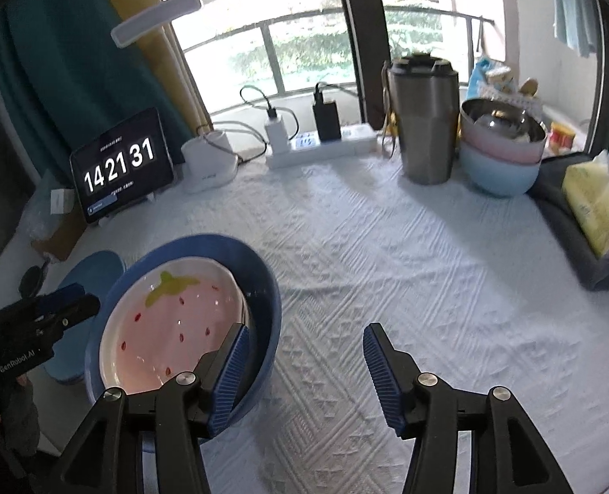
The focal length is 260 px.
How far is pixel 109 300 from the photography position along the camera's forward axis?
17.6 centimetres

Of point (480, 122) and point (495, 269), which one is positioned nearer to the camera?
point (495, 269)

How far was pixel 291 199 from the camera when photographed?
35.3cm

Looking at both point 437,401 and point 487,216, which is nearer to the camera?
point 437,401

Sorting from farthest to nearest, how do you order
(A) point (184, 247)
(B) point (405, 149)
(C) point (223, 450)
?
(B) point (405, 149) → (A) point (184, 247) → (C) point (223, 450)

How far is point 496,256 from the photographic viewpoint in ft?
0.710

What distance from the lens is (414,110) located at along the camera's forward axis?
25.2 centimetres

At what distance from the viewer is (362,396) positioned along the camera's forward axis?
166 mm

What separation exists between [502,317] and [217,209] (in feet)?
1.250

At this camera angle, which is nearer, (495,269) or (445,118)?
(495,269)

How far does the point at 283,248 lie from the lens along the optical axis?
0.291 meters

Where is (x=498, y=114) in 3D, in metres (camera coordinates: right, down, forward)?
(0.245, -0.172, 0.237)

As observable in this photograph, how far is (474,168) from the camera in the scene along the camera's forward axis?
0.259m

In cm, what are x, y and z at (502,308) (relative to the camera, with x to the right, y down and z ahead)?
(17.3, 5.2, 18.0)

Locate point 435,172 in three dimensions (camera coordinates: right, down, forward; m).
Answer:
(0.166, -0.096, 0.299)

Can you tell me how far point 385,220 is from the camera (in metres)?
0.287

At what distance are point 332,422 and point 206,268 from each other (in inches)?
5.65

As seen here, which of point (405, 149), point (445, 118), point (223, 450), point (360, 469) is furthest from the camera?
point (405, 149)

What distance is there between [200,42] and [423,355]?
82.22 inches

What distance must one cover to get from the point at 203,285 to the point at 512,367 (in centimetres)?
25.1

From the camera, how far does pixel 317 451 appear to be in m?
0.143

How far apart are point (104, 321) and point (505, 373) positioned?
1.054 feet

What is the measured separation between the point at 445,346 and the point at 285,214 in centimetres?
23.8
